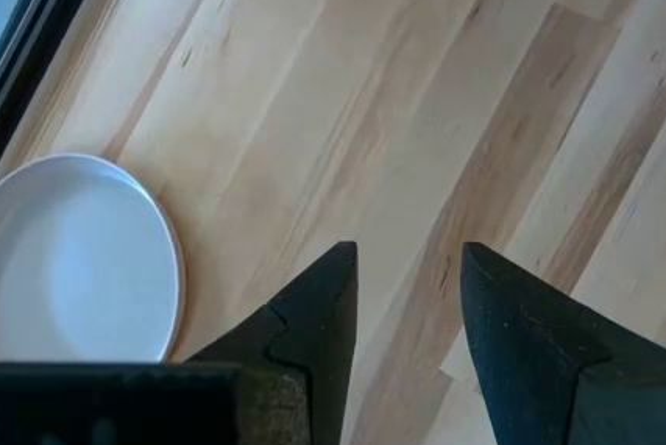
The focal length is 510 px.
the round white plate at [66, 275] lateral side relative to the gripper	left
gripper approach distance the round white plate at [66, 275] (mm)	220
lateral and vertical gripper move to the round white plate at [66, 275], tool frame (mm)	left by 231, down by 136
